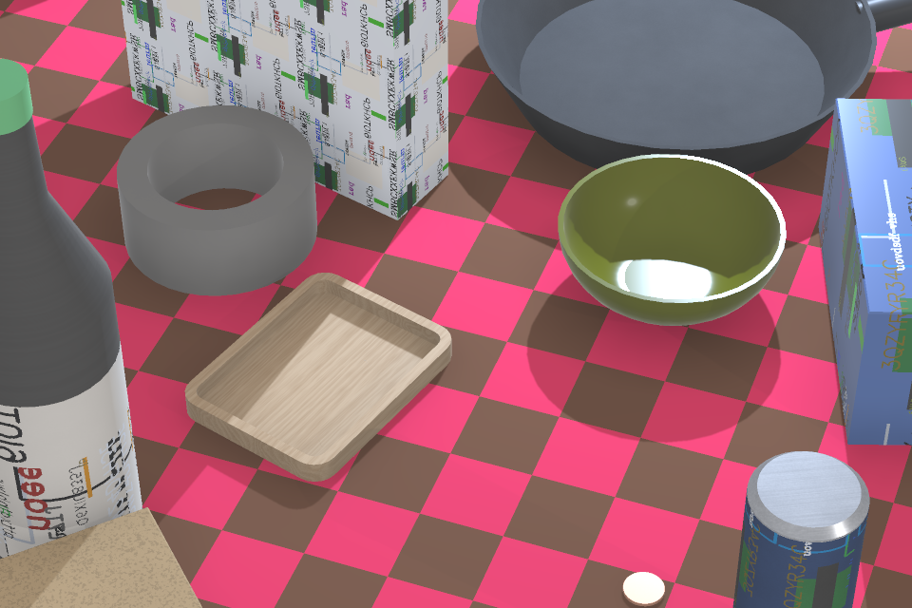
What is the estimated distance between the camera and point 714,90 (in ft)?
4.788

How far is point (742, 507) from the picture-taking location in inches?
47.77

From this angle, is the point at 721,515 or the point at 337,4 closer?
the point at 721,515

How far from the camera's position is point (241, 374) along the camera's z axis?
128.0 cm

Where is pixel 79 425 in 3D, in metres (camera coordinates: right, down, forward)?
(-0.168, 0.054, 1.072)

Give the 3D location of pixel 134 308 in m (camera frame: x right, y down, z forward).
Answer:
(-0.177, 0.002, 1.323)

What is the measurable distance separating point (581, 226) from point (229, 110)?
0.214 m

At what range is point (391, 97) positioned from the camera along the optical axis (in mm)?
1317

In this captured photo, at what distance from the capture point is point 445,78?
1.356 m

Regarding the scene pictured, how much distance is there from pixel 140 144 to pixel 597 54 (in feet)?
0.998

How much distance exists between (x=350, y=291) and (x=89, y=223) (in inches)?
6.60

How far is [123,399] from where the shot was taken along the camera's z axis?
1097 mm

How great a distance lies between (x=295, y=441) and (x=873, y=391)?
29.7cm

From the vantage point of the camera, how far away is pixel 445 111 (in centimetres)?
137.2

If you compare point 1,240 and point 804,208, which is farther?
point 804,208

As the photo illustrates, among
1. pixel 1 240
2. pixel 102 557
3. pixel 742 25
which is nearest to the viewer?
pixel 1 240

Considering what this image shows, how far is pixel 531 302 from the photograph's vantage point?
4.350ft
